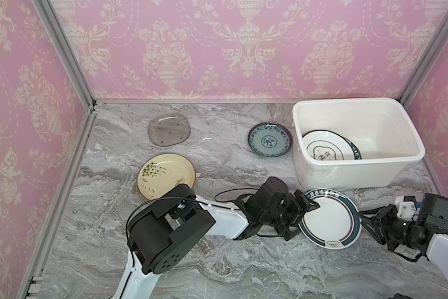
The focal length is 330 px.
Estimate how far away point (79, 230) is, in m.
0.92
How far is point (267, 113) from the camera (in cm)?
120.6
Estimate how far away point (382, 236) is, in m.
0.80
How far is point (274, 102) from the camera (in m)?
1.25
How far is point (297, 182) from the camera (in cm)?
101.5
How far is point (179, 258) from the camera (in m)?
0.55
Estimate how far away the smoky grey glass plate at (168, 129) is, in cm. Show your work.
Actual size ≈ 15.1 cm
Endpoints: (146, 129), (190, 129)
Size in pixels = 190 - 146 = 44 px
Distance = focal length × actual size / size in pixels = 330 × 15.1 / 44 = 113.2 cm
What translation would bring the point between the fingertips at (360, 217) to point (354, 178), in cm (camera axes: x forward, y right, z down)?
10.2, 2.2, -9.1
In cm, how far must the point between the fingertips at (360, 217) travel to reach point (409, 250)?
15.7
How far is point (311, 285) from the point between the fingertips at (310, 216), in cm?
17.4
